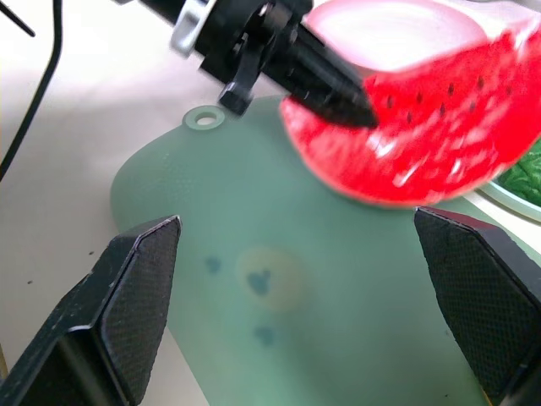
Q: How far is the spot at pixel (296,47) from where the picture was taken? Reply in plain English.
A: Approximately 17.0 cm.
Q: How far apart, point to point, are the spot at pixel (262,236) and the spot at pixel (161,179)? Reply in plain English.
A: It's about 9.0 cm.
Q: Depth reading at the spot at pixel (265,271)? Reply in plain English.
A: That's 20.2 cm.
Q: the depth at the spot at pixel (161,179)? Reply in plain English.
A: 24.8 cm or so.
